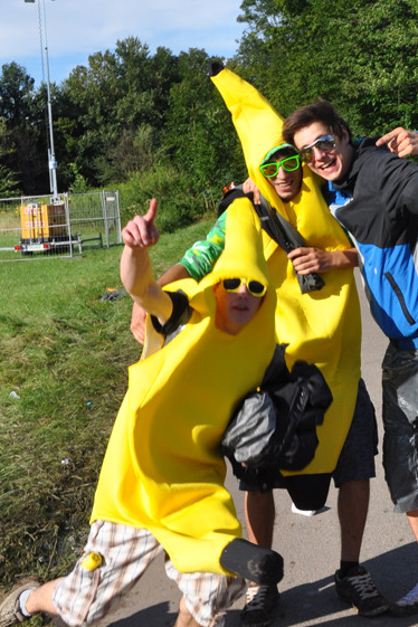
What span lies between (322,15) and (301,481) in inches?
1173

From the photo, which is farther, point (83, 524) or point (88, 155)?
point (88, 155)

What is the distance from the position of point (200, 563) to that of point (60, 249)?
20.2 metres

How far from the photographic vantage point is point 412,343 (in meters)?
3.42

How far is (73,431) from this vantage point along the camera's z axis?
20.6ft

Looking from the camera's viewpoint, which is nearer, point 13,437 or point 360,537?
point 360,537

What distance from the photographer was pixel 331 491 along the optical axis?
16.8 ft

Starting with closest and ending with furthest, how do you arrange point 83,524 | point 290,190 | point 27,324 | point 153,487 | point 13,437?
1. point 153,487
2. point 290,190
3. point 83,524
4. point 13,437
5. point 27,324

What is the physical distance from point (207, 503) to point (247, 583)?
0.91m

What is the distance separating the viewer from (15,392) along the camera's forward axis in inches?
299

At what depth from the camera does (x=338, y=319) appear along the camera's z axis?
3.47m

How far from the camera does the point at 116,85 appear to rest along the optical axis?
72.9 metres

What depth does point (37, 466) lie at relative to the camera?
552 cm

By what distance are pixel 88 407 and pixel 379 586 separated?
3.67 m

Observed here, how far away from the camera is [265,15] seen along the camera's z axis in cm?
7429

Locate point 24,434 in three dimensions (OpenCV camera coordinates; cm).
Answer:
(-137, 89, 636)

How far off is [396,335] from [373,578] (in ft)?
4.06

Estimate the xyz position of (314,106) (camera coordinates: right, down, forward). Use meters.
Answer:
(0.43, -0.84, 3.41)

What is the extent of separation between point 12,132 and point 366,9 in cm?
4249

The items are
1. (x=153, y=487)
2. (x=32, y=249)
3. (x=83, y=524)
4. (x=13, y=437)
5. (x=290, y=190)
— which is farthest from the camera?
(x=32, y=249)

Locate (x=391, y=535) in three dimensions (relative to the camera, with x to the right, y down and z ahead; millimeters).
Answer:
(943, 1146, 4381)

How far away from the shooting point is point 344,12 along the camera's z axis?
2902 centimetres
